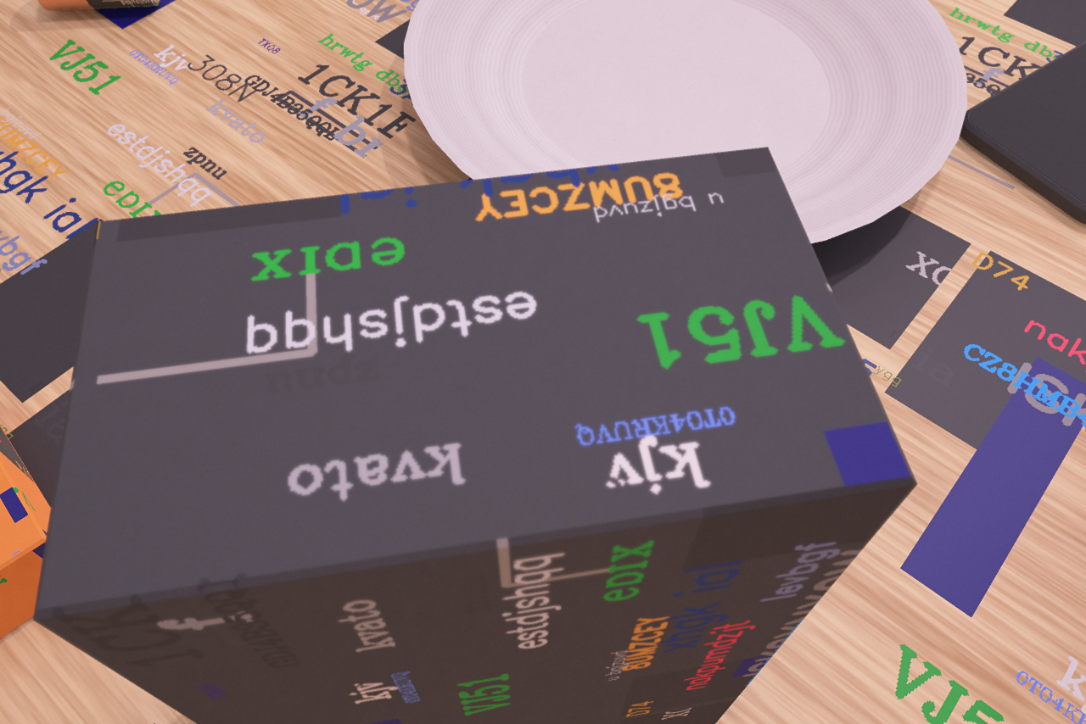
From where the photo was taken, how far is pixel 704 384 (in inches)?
4.32

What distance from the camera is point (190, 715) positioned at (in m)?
0.134

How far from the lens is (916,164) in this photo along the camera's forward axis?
331mm

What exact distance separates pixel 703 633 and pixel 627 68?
11.80 inches

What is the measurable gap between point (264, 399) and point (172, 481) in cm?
1.4

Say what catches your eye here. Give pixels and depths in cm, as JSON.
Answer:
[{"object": "plate", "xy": [696, 90], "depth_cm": 37.8}]

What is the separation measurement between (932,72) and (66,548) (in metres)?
0.371

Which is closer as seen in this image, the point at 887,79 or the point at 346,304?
the point at 346,304

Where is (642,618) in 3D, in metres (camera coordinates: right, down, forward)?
(0.015, 0.039, 0.131)

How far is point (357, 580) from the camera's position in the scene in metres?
0.099

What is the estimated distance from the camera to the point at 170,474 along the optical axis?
0.102 metres

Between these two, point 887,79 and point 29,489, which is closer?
point 29,489

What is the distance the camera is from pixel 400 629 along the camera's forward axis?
4.58 inches

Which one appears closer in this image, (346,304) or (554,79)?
(346,304)

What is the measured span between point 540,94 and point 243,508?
0.308 m

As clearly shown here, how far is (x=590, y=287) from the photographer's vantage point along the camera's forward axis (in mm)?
118

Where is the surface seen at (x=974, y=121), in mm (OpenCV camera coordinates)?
(180, -101, 362)

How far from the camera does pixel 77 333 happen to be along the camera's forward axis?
0.309 meters
